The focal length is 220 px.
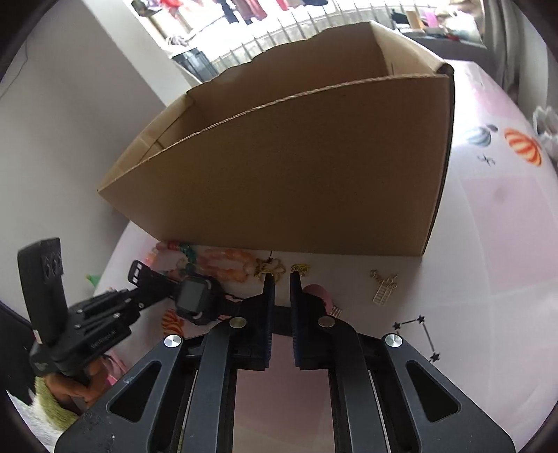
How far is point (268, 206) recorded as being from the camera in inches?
4.78

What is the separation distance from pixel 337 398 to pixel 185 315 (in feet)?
0.476

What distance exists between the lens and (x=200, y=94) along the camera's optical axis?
26.1 centimetres

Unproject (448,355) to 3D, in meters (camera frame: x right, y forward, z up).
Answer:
(0.104, 0.088, -0.080)

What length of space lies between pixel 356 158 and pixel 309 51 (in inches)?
7.71

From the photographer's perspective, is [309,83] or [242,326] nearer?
[242,326]

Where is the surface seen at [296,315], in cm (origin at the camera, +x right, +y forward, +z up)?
(0.5, 8.4, -3.5)

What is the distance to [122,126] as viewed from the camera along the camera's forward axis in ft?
3.188

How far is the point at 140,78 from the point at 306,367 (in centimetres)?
126.8

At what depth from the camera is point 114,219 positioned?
1039 mm

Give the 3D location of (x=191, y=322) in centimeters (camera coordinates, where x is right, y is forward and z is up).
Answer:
(-8.1, 16.1, -8.1)

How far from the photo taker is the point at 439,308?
0.353 ft

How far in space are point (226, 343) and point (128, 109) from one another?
55.51 inches

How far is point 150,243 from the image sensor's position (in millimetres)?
249

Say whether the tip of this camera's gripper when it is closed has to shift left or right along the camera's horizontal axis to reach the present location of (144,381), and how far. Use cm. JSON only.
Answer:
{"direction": "left", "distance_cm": 4.7}

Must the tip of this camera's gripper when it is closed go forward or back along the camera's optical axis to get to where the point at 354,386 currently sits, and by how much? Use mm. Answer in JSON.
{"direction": "back", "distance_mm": 83}

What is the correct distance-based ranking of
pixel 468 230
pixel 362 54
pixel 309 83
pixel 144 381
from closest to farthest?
pixel 144 381 → pixel 468 230 → pixel 362 54 → pixel 309 83

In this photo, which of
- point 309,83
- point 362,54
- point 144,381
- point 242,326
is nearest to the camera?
point 144,381

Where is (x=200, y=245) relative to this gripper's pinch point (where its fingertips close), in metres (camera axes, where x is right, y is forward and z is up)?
(-0.089, 0.082, 0.020)

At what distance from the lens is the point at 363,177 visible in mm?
84

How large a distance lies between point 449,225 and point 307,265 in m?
0.119

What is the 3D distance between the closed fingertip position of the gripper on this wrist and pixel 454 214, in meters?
0.144

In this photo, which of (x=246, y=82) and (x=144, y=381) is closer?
(x=144, y=381)

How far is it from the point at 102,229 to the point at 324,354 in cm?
144.3

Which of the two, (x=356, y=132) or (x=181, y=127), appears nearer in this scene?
(x=356, y=132)

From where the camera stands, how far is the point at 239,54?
166.7 cm

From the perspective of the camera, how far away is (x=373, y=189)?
8.8 cm
